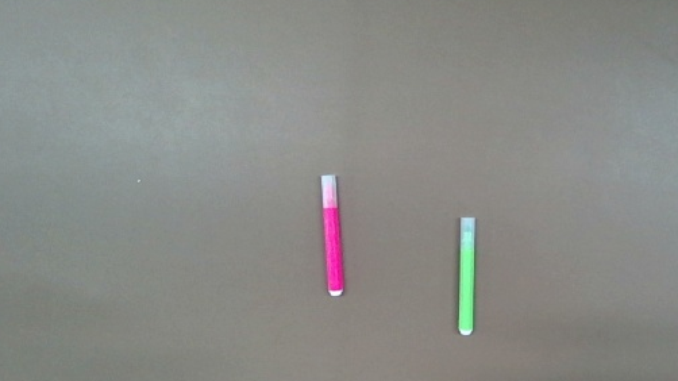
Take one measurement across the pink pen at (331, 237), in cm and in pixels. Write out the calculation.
Real size ~ 13.1 cm
Edges: (327, 176), (336, 294)
Size in the image = sqrt((336 - 327)**2 + (294 - 176)**2) = 118 px
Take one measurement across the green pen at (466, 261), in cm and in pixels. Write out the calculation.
Real size ~ 13.1 cm
Edges: (465, 334), (468, 218)
Size in the image = sqrt((468 - 465)**2 + (334 - 218)**2) = 116 px
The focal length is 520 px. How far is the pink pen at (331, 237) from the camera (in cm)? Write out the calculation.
Distance = focal length * real size / size in the image = 520 * 13.1 / 118 = 57.7 cm
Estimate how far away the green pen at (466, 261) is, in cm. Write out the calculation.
Distance = focal length * real size / size in the image = 520 * 13.1 / 116 = 58.7 cm
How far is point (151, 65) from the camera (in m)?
0.55
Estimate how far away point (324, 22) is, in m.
0.55
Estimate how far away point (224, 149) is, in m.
0.57
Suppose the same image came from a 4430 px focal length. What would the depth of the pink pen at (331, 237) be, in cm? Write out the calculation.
Distance = focal length * real size / size in the image = 4430 * 13.1 / 118 = 491.8 cm
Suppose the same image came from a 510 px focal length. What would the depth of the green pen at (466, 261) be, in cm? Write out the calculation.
Distance = focal length * real size / size in the image = 510 * 13.1 / 116 = 57.6 cm
